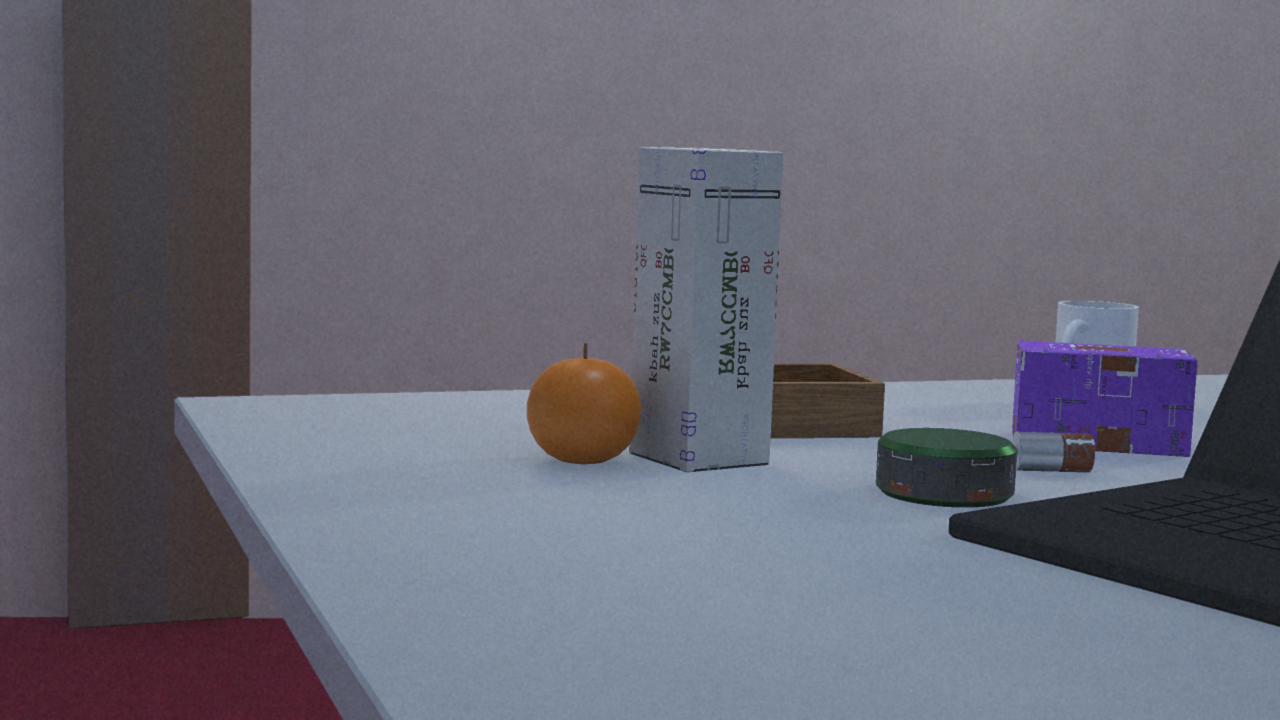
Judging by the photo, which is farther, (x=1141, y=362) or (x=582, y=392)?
(x=1141, y=362)

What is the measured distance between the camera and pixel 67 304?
344.6 centimetres

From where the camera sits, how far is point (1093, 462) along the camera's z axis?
3.756ft

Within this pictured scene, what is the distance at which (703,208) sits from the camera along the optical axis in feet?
3.575

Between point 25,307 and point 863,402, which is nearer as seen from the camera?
point 863,402

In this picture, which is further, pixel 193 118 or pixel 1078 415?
pixel 193 118

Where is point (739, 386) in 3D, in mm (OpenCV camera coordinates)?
(65, 17, 1123)

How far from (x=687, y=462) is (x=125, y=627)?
2730 millimetres

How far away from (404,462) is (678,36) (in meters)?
2.594

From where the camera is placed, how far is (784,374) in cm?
134.6

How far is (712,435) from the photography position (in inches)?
43.95

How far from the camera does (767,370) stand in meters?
1.133

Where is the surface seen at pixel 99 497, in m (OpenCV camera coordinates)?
(-1.102, 0.280, 3.518)

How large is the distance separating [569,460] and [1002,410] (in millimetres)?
458

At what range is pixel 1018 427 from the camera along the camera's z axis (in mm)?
1245

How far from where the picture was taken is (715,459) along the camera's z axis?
112.0 centimetres

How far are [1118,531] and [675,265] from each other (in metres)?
0.334
